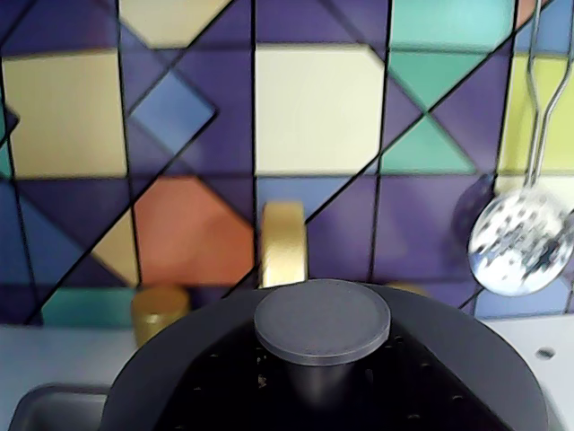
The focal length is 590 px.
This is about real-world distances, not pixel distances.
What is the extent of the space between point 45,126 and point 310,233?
12.4cm

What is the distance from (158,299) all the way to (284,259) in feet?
0.261

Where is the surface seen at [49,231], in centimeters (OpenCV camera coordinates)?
(-11.7, 0.8, 26.0)

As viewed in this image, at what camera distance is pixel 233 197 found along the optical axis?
0.259m

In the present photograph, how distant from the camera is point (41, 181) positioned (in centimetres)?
24.9

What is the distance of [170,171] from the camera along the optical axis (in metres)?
0.251

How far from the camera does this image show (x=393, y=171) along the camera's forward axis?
26.1 cm

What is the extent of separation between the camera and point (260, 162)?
0.831 feet

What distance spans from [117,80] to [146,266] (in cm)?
8.7

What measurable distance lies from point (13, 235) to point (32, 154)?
0.043m

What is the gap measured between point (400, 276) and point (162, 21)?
0.158 meters

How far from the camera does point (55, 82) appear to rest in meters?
0.230

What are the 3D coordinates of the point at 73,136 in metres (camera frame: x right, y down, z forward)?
(-0.098, -0.032, 0.240)

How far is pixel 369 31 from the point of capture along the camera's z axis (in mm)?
235

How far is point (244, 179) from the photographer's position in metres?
0.255

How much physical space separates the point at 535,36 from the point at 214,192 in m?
0.153

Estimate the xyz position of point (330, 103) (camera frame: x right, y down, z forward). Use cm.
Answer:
(1.0, -4.5, 24.5)

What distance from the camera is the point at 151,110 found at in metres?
0.239
